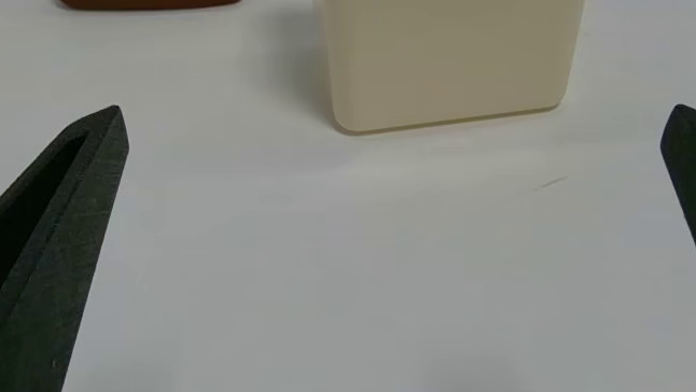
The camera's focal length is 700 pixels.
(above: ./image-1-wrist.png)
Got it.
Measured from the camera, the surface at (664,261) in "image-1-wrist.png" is 25.6 cm away.
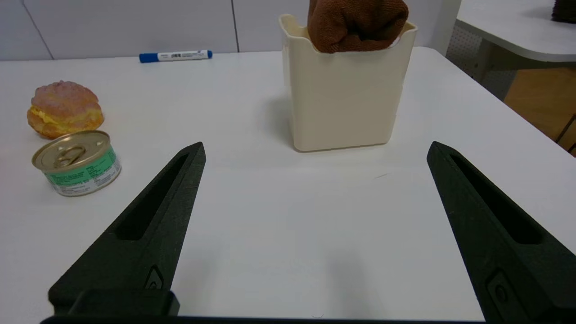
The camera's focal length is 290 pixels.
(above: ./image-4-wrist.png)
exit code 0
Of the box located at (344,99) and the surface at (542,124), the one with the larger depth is the surface at (542,124).
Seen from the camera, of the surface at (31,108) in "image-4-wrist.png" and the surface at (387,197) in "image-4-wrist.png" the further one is the surface at (31,108) in "image-4-wrist.png".
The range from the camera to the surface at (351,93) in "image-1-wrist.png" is 30.5 cm.
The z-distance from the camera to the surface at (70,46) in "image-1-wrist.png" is 40.2 cm.
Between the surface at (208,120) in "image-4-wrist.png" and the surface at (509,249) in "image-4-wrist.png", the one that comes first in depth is the surface at (509,249) in "image-4-wrist.png".
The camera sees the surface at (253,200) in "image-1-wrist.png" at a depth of 29.2 cm.
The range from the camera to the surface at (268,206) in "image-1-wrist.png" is 28.8 cm.
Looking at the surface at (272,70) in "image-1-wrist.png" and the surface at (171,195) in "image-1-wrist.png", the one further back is the surface at (272,70) in "image-1-wrist.png".
